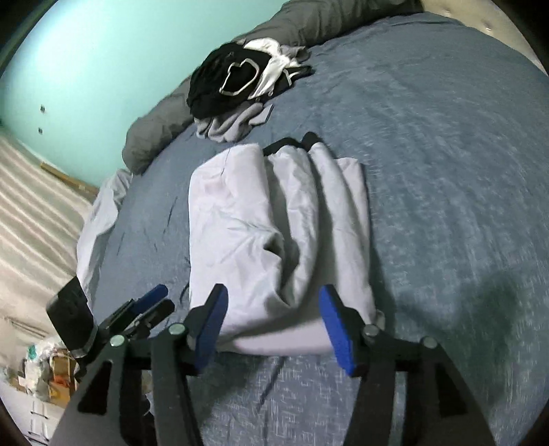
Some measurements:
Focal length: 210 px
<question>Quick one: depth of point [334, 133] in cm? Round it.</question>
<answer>33 centimetres</answer>
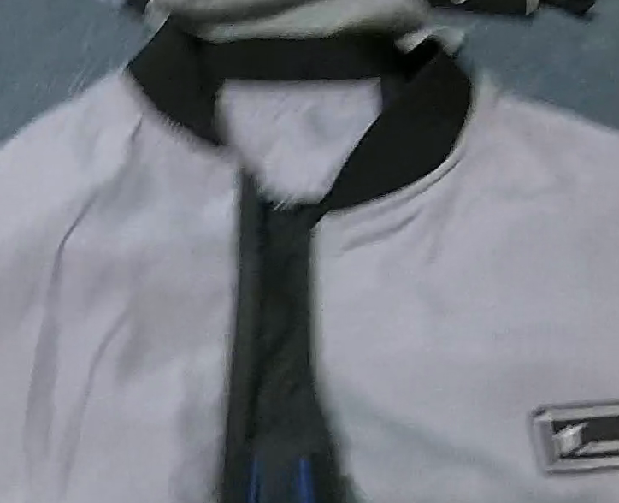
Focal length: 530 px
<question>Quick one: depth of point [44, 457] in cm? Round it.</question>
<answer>17 centimetres</answer>
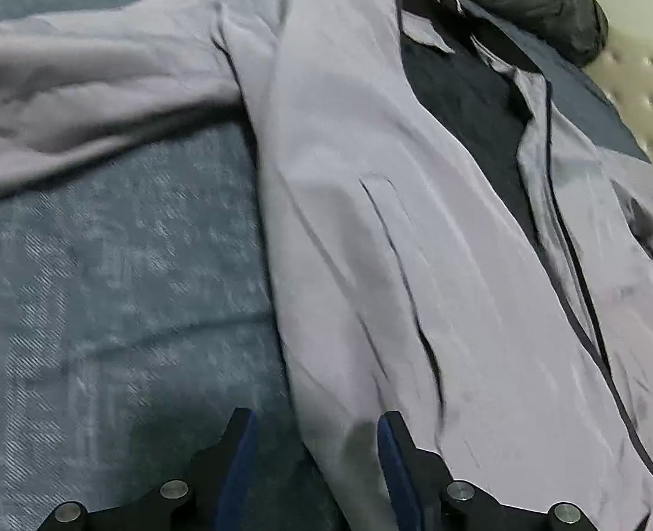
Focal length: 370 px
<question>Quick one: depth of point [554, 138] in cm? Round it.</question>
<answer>38 centimetres</answer>
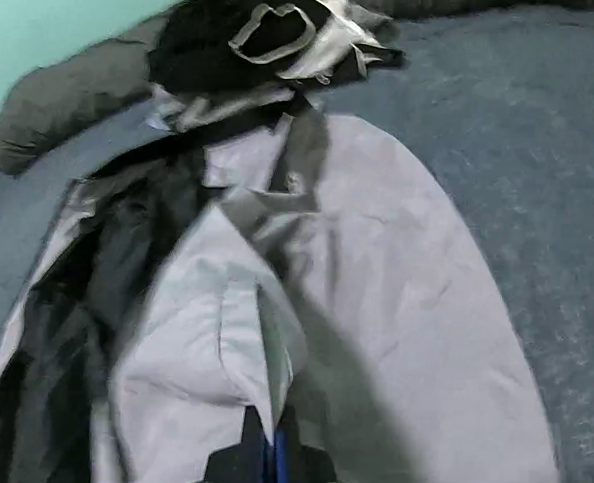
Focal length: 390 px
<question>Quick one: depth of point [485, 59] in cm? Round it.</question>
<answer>53 centimetres</answer>
